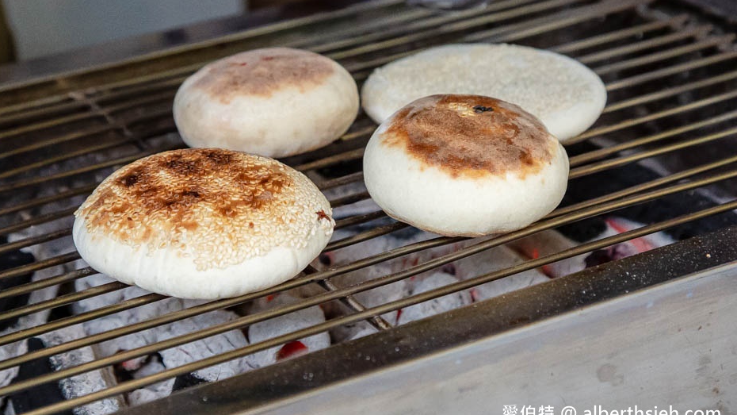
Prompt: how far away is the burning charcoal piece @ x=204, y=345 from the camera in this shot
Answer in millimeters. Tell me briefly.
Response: Around 549 mm.

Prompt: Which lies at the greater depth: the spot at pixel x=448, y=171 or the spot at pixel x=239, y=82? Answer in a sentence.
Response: The more distant is the spot at pixel x=239, y=82.

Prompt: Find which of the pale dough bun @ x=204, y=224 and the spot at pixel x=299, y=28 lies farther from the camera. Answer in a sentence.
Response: The spot at pixel x=299, y=28 is further.

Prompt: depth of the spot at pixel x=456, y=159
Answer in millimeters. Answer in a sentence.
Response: It's about 525 mm away.

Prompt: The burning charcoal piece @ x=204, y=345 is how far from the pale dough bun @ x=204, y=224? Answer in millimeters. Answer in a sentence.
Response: It comes to 77 mm.

